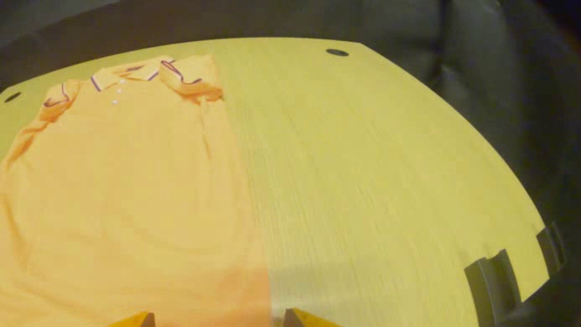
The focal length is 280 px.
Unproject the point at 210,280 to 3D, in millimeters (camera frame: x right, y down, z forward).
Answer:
(-51, 90, 159)

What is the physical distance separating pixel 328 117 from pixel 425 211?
0.177 m

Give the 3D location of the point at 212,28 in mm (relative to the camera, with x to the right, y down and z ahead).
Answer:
(-175, -422, 620)

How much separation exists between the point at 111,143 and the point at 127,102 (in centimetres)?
11.5

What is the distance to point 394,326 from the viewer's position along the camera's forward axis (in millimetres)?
152

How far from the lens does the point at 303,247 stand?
195mm

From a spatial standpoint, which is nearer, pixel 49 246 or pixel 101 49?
pixel 49 246

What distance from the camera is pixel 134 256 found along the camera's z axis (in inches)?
6.31

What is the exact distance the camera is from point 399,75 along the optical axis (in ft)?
1.749

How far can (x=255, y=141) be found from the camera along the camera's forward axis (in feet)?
0.944

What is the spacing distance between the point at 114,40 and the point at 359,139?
0.674 metres

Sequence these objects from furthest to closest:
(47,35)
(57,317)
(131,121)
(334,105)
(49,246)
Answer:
(47,35), (334,105), (131,121), (49,246), (57,317)

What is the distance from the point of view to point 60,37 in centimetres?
46.1

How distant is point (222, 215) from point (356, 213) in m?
0.116

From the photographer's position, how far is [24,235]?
0.142 m

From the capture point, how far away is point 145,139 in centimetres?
26.7

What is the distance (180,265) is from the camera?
16.3cm

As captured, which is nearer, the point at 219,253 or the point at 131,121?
the point at 219,253

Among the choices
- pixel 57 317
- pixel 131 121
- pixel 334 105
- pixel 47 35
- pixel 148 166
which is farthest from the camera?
pixel 47 35

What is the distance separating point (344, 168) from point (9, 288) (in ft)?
1.119

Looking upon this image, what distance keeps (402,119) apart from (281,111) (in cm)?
18.2

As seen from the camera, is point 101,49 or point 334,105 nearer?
point 334,105

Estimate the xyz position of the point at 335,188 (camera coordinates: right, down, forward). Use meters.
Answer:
(0.043, 0.025, 0.249)
